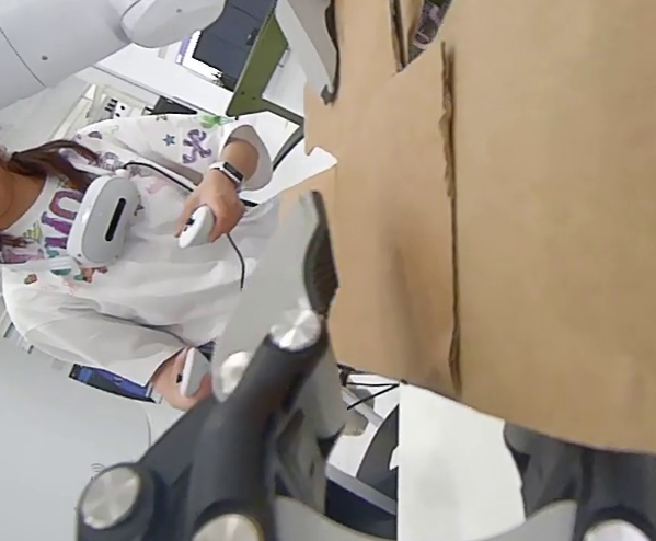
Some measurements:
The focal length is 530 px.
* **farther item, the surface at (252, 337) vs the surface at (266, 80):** The surface at (266, 80).
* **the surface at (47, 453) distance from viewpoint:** 45.6 centimetres.
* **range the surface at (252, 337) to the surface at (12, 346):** 47.7 centimetres.
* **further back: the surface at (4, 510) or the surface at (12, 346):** The surface at (12, 346).
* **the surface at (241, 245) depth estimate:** 100.4 centimetres.
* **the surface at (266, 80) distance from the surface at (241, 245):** 35.5 centimetres.
